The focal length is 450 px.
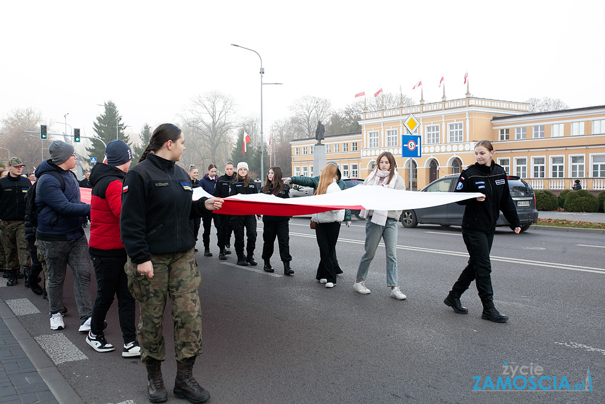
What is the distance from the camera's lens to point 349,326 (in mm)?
5246

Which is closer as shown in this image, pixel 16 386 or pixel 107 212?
pixel 16 386

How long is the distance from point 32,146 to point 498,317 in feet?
267

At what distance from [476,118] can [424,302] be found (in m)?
52.3

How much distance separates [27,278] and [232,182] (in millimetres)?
4209

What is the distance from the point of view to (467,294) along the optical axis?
6547mm

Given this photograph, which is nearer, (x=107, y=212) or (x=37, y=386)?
(x=37, y=386)

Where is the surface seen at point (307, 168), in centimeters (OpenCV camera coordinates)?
(89, -578, 7825)

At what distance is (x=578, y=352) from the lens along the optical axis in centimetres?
437

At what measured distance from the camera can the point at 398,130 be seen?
204ft

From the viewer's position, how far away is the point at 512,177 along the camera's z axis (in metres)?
14.3

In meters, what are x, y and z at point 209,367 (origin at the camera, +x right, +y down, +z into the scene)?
(-0.87, 1.54, 4.18)

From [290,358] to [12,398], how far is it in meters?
2.30

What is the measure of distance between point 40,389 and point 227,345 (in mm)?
1717

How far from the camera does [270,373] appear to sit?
13.3ft

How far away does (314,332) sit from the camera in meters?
5.09

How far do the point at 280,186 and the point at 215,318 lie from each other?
365 cm

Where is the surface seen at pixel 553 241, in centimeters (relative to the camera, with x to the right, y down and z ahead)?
(678, 108, 1216)

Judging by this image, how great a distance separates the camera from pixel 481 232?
5.36m

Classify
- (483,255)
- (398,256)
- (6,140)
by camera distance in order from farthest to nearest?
(6,140) > (398,256) > (483,255)

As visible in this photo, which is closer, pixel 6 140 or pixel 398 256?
pixel 398 256

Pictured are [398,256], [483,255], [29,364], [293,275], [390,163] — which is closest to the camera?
[29,364]

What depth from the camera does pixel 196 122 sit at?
75.9 m
